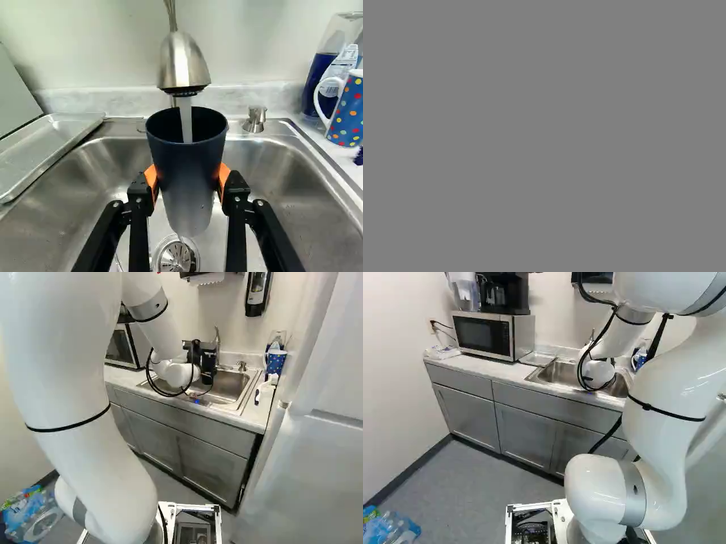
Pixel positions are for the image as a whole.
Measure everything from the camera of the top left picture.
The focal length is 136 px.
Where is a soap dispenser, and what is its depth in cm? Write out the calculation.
Position in the image: (255, 119)
Edge pixels: (252, 132), (257, 105)
Size in pixels = √((257 - 252)² + (132 - 105)²) = 27 px
True size ≈ 6.8 cm
Depth = focal length · true size / size in pixels = 136 · 6.8 / 27 = 34.3 cm
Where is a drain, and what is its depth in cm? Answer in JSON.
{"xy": [175, 258], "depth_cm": 32.5}
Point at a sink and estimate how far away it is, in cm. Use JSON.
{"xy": [283, 187], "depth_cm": 32.8}
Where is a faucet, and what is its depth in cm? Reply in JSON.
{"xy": [183, 59], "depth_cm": 11.9}
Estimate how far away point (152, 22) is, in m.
0.340
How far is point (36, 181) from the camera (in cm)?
25.9
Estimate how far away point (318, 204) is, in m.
0.238
